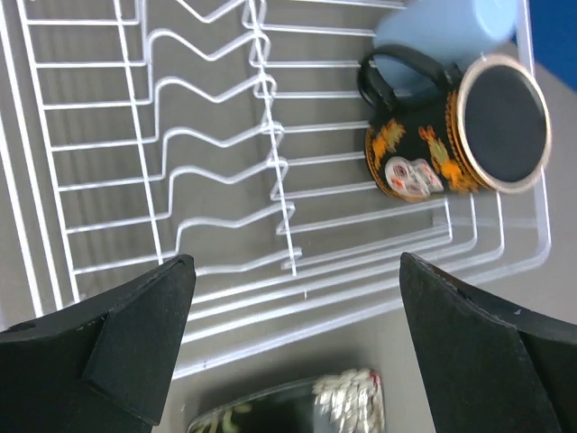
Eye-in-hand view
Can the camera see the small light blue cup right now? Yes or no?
Yes.
